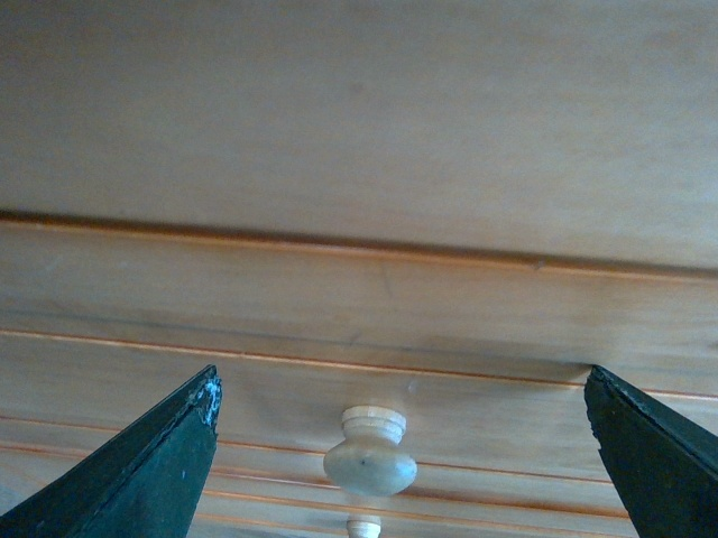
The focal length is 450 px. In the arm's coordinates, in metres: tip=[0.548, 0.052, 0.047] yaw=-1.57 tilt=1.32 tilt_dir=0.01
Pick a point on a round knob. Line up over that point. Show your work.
Round knob: pixel (367, 465)
Going straight down, the gripper lands at: (394, 374)
Offset right in the image: about -0.006 m
Offset up in the image: about -0.009 m
Image right, in the arm's axes = (cos(yaw), sin(yaw)) = (cos(-1.57), sin(-1.57)) = (0.001, -1.000)
Image up, in the arm's axes = (-sin(yaw), cos(yaw)) = (1.000, 0.001)
Move = offset right * image right + offset up * image up = -0.006 * (0.001, -1.000) + (-0.009) * (1.000, 0.001) = (-0.009, 0.006) m
New position = tip + move = (0.548, 0.052) + (-0.009, 0.006) = (0.539, 0.058) m
Length of the move = sqrt((-0.009)^2 + 0.006^2) = 0.011 m
Lined up already (within 0.02 m)? 0.011 < 0.02, so yes
